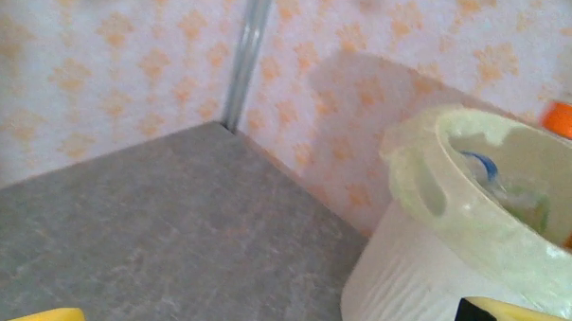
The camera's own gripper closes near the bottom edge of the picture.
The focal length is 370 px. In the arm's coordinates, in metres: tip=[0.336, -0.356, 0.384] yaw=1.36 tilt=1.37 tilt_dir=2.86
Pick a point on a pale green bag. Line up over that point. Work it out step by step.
Pale green bag: pixel (420, 169)
Going straight down, the gripper lands: below the image
Gap right in the image ≈ 0.185 m
Gap up in the image ≈ 0.247 m
Image right, in the arm's axes = (cos(yaw), sin(yaw)) = (cos(1.36), sin(1.36)) = (0.209, 0.978)
Image up, in the arm's axes = (-sin(yaw), cos(yaw)) = (-0.978, 0.209)
Move = gap right × image right + gap up × image up = 0.185 × (0.209, 0.978) + 0.247 × (-0.978, 0.209) = (-0.203, 0.233) m
Goal = tip + move = (0.336, -0.356) + (-0.203, 0.233) = (0.133, -0.123) m
Length of the move = √((-0.203)² + 0.233²) = 0.309 m
Lined up already (within 0.02 m)? 0.309 ≥ 0.02, so no
